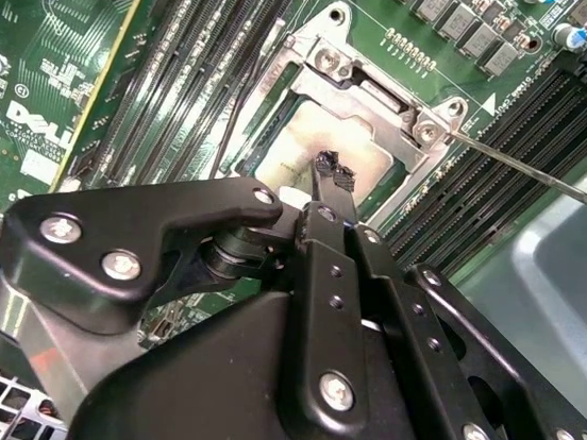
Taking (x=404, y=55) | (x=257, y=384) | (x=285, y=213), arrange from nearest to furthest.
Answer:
(x=257, y=384) < (x=285, y=213) < (x=404, y=55)

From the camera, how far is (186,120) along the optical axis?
15.9cm

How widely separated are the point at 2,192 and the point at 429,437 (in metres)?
0.191

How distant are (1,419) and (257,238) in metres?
0.210

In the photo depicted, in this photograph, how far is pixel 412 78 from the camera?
0.151 meters

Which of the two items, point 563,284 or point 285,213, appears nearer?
point 285,213

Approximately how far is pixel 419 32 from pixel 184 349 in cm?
13.0

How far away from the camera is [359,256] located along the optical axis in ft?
0.381

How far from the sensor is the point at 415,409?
0.075 meters

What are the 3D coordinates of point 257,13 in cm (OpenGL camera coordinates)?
(-1.2, 7.0, -13.9)

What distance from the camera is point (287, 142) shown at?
158 mm

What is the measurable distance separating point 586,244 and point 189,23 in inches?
6.62

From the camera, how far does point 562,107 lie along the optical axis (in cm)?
15.1

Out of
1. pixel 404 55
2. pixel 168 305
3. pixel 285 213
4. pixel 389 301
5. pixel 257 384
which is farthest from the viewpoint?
pixel 168 305

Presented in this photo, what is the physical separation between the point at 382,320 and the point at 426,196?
0.094 metres

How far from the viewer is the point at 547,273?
6.67 inches

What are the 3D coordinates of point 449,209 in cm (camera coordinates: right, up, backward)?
(6.6, 0.4, -17.7)

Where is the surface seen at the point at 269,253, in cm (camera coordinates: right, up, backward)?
(-0.7, -0.9, -11.5)

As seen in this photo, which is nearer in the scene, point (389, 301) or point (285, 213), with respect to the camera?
point (389, 301)

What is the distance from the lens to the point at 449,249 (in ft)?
0.618

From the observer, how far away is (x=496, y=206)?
0.578ft

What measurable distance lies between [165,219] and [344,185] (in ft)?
0.269

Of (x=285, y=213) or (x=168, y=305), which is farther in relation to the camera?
(x=168, y=305)
